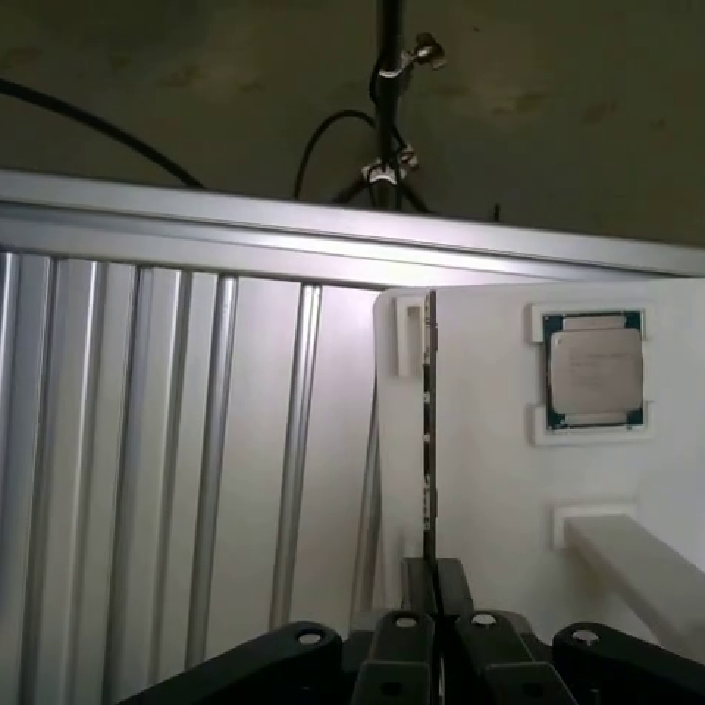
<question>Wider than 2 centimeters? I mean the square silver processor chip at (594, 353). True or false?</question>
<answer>True.</answer>
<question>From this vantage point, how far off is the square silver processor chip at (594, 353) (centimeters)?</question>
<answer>26.1 centimeters.</answer>
